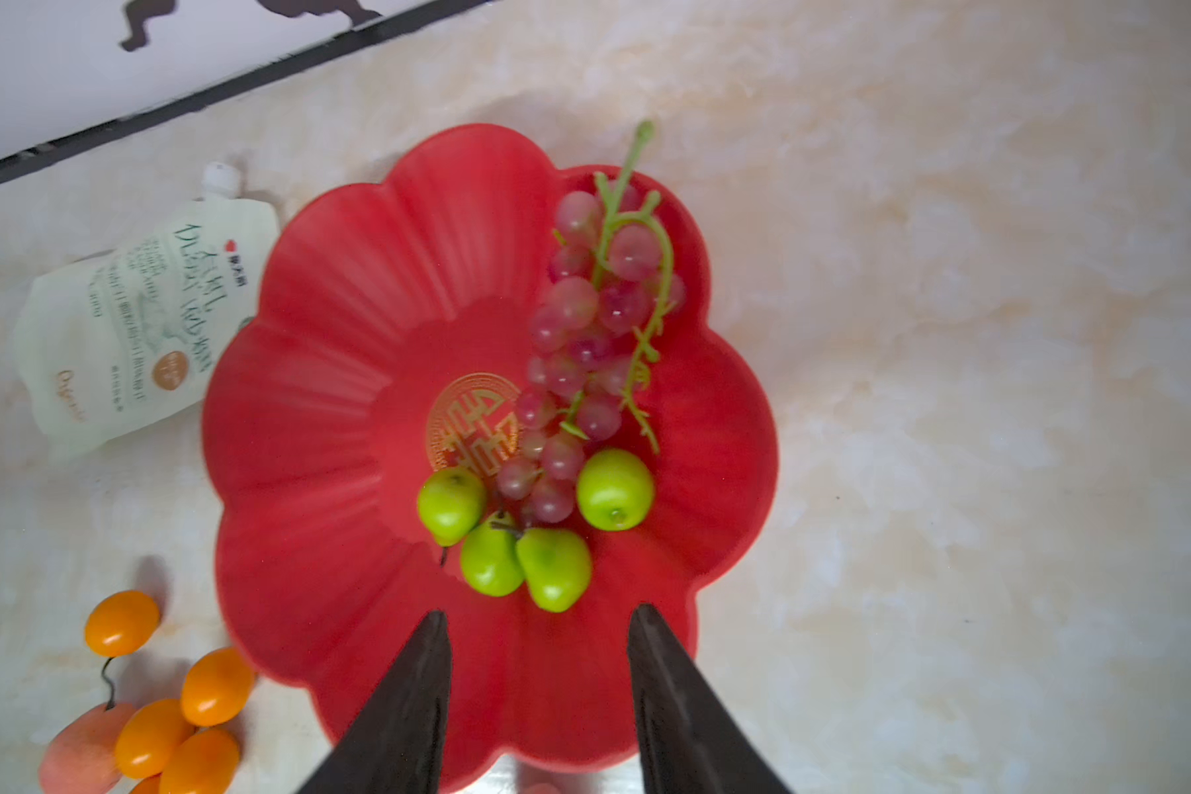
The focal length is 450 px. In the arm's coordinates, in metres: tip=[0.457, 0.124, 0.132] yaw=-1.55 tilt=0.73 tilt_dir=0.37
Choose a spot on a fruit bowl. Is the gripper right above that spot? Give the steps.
Fruit bowl: at (346, 384)
Where the gripper would land: (606, 552)
Offset right in the image: about -0.140 m
Offset up in the image: about 0.078 m
Image right, in the arm's axes = (cos(yaw), sin(yaw)) = (cos(-1.55), sin(-1.55)) = (0.021, -1.000)
Image up, in the arm's axes = (-sin(yaw), cos(yaw)) = (1.000, 0.021)
Move = offset right * image right + offset up * image up = -0.140 * (0.021, -1.000) + 0.078 * (1.000, 0.021) = (0.075, 0.142) m
Goal = tip + move = (0.457, 0.124) + (0.075, 0.142) = (0.532, 0.266) m
Length of the move = sqrt(0.075^2 + 0.142^2) = 0.161 m
Lined up (within 0.02 m)? 0.161 >= 0.02, so no
